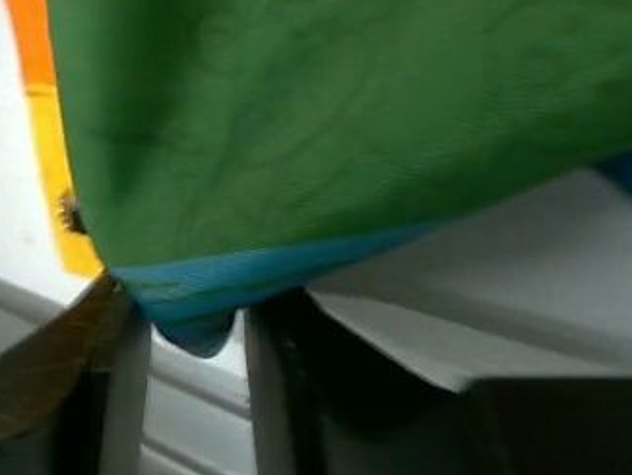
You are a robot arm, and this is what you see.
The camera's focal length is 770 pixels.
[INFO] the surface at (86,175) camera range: 4.5 inches
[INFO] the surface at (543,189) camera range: 4.5 inches
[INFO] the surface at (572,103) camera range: 3.4 inches
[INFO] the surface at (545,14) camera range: 3.4 inches
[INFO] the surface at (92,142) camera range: 4.4 inches
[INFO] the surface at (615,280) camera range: 4.6 inches
